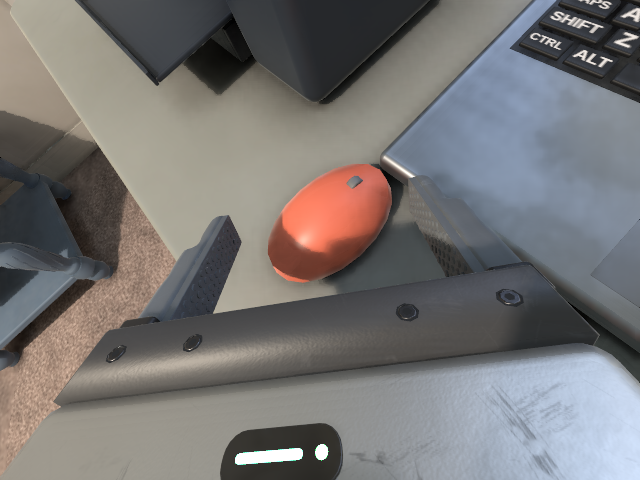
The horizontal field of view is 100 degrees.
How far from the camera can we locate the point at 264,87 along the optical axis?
245 millimetres

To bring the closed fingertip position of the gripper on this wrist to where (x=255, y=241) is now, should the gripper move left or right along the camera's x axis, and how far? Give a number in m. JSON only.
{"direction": "left", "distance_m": 0.048}

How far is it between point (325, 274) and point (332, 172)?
0.066m

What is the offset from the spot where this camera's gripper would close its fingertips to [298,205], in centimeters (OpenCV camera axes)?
(-1.3, -0.6, 1.5)

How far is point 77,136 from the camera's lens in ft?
4.390

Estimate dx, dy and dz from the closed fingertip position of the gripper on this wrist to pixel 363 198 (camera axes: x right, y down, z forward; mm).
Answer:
(26, -9, 8)

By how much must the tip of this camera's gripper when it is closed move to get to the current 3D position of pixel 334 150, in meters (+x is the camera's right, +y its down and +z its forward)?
(0.012, -0.054, 0.058)

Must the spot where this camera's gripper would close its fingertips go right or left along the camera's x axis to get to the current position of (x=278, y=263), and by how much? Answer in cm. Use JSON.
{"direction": "left", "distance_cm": 2.5}

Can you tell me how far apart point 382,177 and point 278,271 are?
90 millimetres

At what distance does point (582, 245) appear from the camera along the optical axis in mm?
139

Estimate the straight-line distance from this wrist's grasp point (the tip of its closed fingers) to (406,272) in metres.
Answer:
0.070

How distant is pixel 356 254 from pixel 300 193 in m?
0.053

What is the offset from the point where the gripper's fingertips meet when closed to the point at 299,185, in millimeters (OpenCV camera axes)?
(-15, -26, 56)

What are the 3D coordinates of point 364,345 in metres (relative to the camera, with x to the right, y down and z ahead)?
(0.009, 0.021, 0.054)

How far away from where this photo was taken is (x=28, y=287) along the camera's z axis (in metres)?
1.063

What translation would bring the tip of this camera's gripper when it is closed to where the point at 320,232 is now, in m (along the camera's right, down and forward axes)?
(0.001, 0.011, 0.006)

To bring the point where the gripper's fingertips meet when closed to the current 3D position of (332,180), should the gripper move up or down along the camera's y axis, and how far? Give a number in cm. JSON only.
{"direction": "up", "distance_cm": 2.1}

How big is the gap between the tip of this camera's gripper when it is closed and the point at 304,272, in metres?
0.039

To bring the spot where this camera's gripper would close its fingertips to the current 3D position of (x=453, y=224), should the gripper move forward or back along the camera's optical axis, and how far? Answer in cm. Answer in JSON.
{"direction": "back", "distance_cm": 5.2}

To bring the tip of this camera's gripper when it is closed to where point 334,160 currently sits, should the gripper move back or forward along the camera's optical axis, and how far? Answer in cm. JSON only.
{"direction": "forward", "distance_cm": 5.5}
